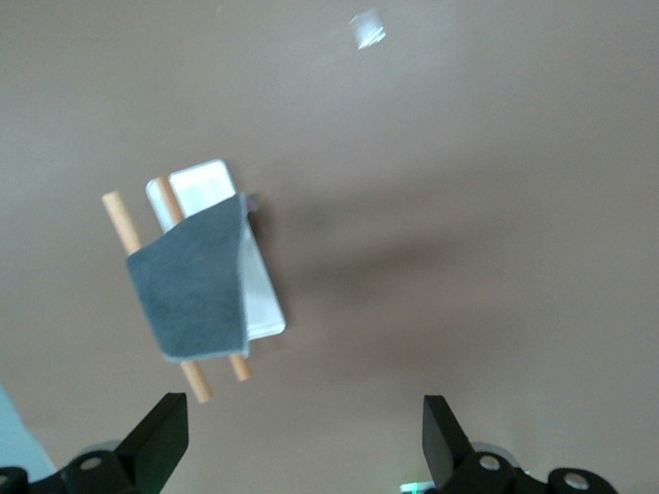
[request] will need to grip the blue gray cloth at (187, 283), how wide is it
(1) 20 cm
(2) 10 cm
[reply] 2
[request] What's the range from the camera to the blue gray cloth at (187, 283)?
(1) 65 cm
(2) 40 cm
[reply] 2
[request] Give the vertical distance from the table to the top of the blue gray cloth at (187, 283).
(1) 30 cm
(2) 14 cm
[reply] 2
